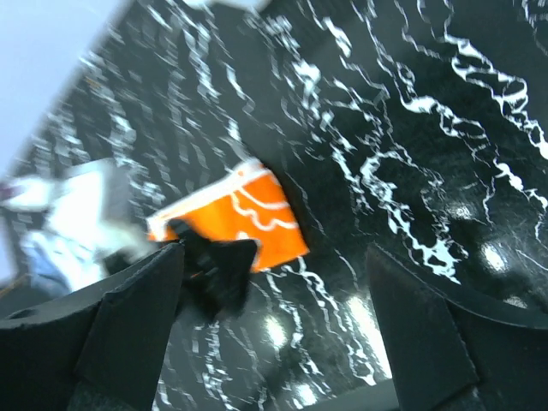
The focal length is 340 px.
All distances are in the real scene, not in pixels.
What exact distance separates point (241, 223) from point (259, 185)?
0.188 ft

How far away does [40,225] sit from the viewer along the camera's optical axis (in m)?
0.748

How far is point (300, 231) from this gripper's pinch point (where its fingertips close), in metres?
0.265

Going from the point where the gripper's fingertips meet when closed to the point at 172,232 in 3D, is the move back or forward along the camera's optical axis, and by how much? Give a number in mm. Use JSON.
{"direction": "forward", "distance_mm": 91}

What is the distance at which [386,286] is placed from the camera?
0.123 m

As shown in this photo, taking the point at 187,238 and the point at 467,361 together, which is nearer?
the point at 467,361

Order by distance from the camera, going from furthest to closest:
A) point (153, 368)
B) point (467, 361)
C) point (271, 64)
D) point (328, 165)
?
point (271, 64) → point (328, 165) → point (153, 368) → point (467, 361)

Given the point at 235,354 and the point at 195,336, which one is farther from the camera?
the point at 195,336

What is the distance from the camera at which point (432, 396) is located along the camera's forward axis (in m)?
0.088

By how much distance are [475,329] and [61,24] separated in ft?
2.408

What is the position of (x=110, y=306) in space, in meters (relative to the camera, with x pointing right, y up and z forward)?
(-0.043, -0.025, 0.086)

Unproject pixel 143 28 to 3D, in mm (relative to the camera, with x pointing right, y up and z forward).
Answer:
(-228, 306, 564)

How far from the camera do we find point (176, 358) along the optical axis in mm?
527

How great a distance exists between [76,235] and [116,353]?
0.160m

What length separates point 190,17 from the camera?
50.7cm

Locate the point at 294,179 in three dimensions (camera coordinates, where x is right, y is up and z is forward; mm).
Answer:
(22, 37, 416)

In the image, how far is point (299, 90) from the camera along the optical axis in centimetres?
41.2

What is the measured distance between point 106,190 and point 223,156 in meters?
0.267

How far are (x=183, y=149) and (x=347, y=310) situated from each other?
0.332 metres

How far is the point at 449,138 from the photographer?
327mm

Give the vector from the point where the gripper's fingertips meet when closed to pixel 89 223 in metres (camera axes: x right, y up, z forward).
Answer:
(-0.116, 0.011, 0.059)

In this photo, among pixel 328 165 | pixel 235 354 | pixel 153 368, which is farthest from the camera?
pixel 235 354

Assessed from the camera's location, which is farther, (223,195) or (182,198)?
(182,198)

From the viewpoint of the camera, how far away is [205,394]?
19.56 inches

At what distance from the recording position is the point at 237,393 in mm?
466

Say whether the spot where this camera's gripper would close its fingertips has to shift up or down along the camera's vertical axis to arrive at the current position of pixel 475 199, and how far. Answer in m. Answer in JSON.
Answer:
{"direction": "up", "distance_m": 0.029}

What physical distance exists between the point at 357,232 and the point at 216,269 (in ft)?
0.576
